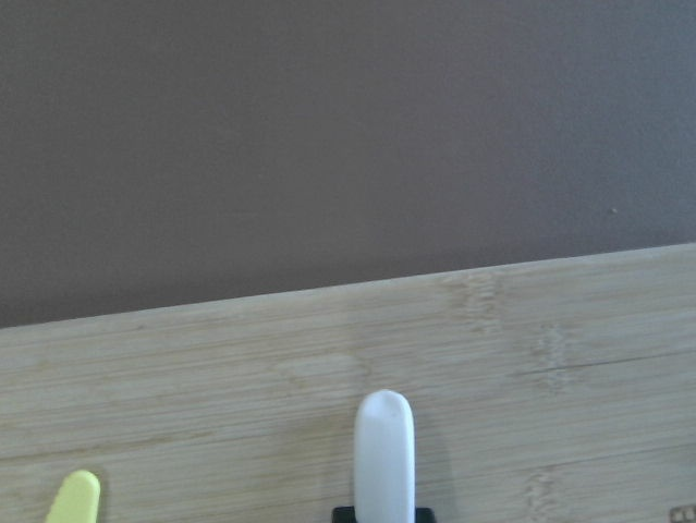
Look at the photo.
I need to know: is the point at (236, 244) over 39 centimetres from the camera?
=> no
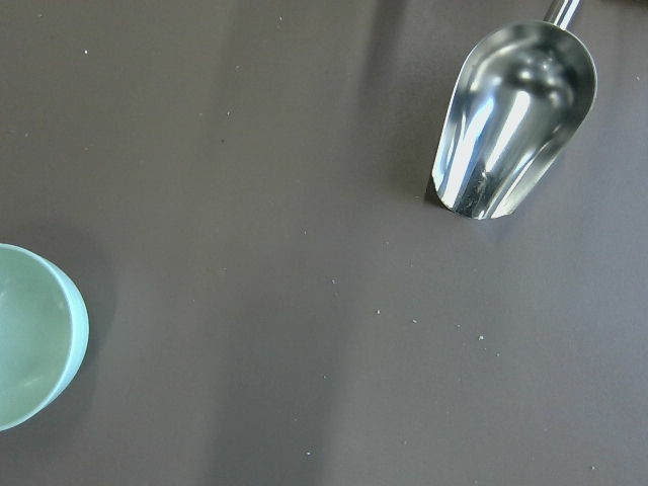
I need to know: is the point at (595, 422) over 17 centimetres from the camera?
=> yes
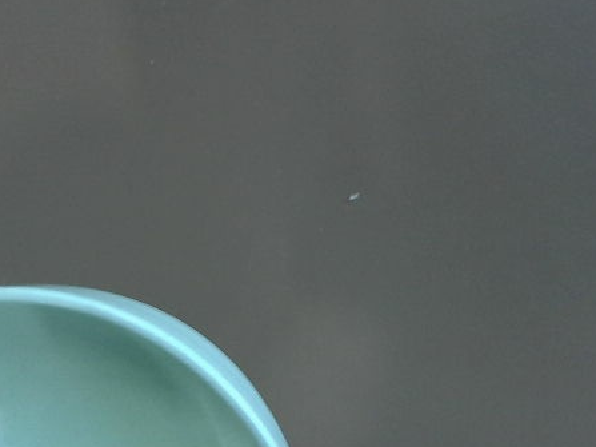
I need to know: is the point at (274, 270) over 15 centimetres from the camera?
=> yes
